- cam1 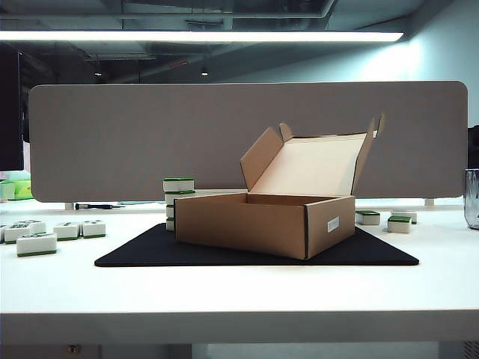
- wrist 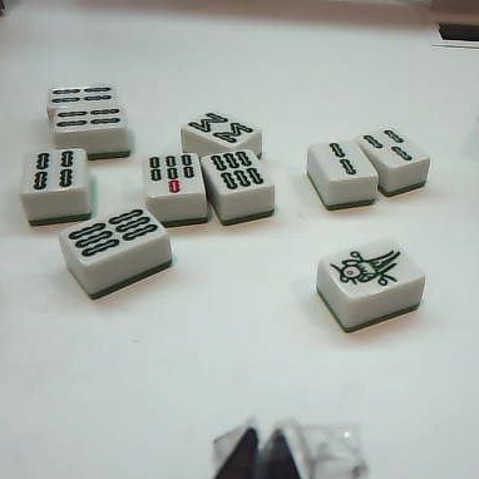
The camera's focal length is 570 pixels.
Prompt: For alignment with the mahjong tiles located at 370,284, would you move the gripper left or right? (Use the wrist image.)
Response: right

